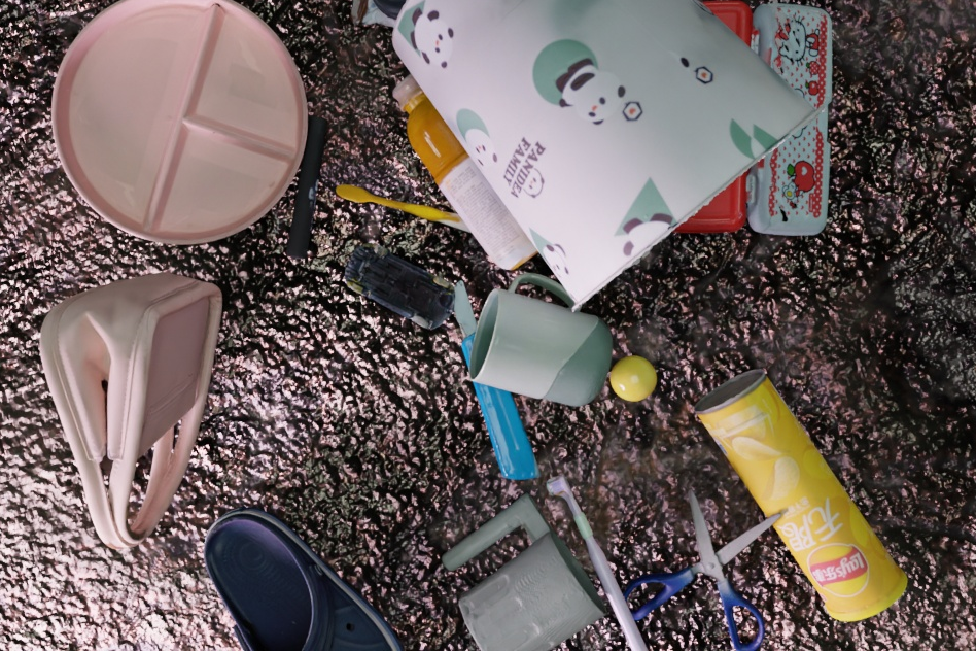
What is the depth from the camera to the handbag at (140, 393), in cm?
81.3
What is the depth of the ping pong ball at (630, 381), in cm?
83.8
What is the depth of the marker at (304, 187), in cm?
87.4
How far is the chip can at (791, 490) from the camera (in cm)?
81.1
